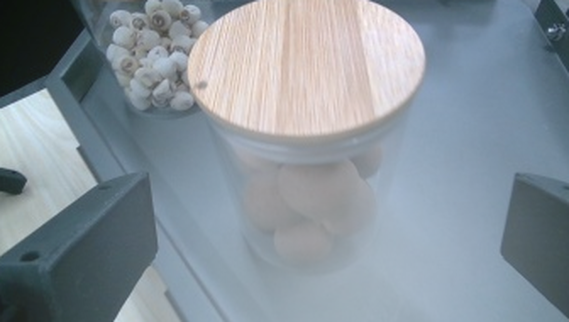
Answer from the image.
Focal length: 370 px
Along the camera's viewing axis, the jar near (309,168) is 10.0 cm out.
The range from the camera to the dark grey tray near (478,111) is 20.3 cm.
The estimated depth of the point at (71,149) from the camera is 37.9 cm.
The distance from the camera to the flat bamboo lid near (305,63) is 10.2 cm.
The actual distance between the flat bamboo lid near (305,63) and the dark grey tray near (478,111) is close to 14.3 cm.
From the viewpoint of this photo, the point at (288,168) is 10.1 cm away.
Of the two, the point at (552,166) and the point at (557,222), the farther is the point at (552,166).
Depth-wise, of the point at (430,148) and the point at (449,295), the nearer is the point at (449,295).
